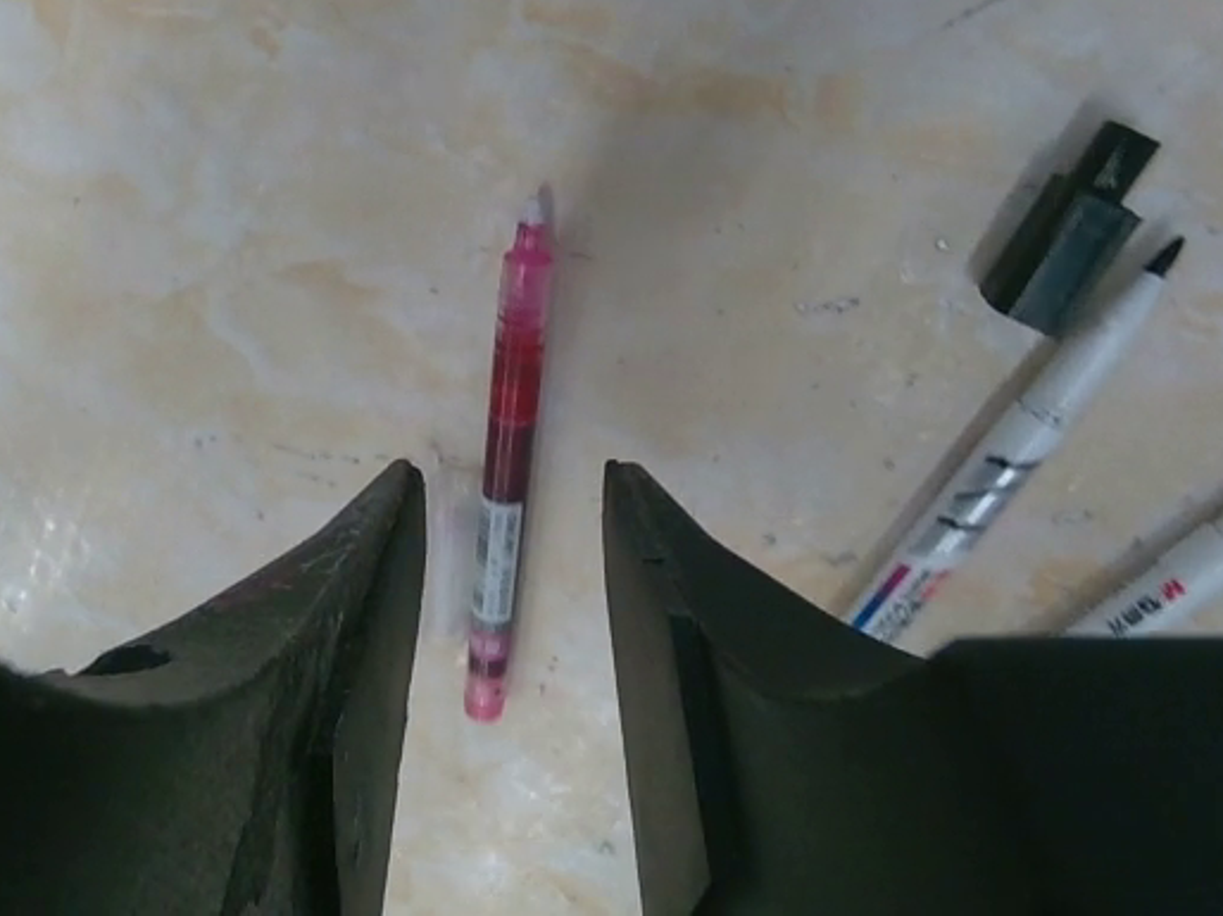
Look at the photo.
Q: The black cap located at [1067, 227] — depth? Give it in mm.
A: About 146 millimeters
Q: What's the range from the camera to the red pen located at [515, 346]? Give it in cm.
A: About 17.9 centimeters
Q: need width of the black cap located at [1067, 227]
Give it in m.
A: About 0.016 meters
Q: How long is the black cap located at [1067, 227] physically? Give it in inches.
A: About 1.3 inches
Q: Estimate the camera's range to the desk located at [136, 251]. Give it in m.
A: About 0.194 meters
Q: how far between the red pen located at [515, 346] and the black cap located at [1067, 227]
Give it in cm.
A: About 9.6 centimeters
